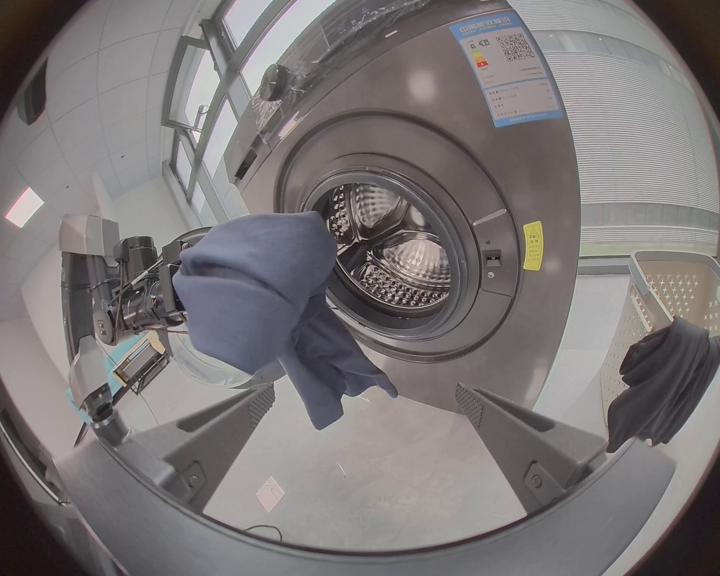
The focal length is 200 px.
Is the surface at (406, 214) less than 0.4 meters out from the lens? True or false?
False.
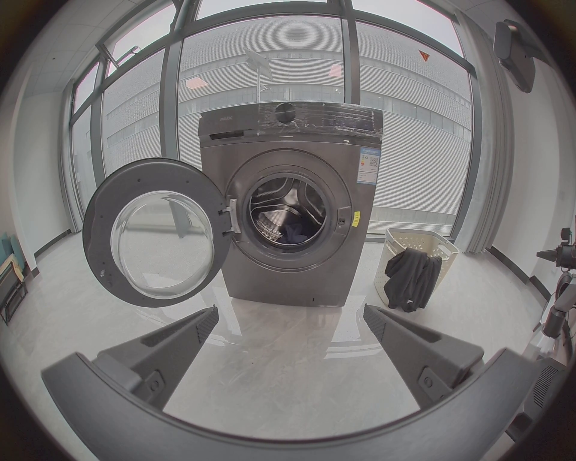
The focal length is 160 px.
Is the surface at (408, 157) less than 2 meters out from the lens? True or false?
True.
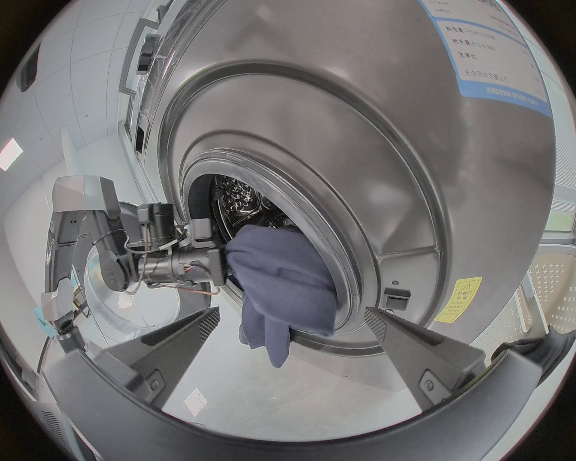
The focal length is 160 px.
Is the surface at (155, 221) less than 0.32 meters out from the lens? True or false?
True.
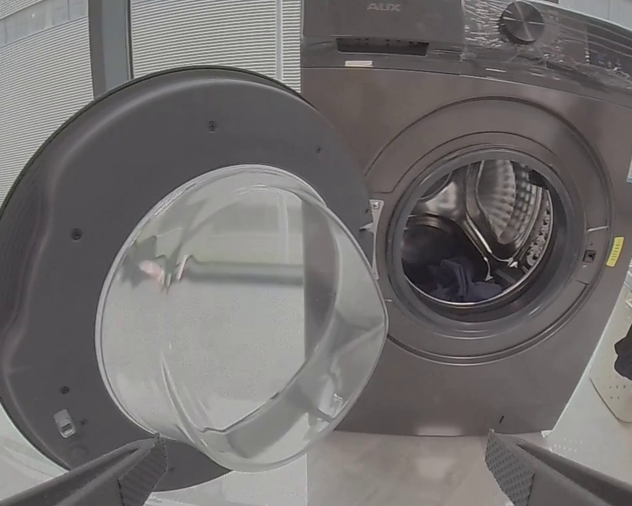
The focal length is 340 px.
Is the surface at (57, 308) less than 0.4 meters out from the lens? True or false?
True.
